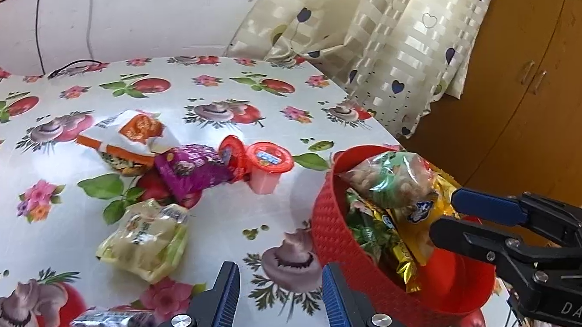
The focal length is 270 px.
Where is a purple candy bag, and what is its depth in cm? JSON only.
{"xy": [193, 168], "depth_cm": 20.5}
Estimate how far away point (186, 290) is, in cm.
16.5
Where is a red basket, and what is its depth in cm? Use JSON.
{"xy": [472, 278], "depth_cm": 21.8}
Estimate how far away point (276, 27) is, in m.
0.482
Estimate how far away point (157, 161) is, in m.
0.213
